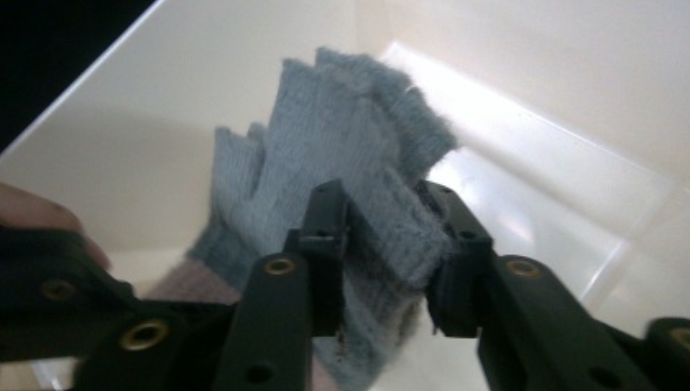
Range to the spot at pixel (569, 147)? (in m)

0.217

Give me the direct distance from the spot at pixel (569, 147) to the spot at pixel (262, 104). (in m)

0.191

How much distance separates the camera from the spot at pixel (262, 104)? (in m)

0.222

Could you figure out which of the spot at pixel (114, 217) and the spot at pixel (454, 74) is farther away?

spot at pixel (454, 74)

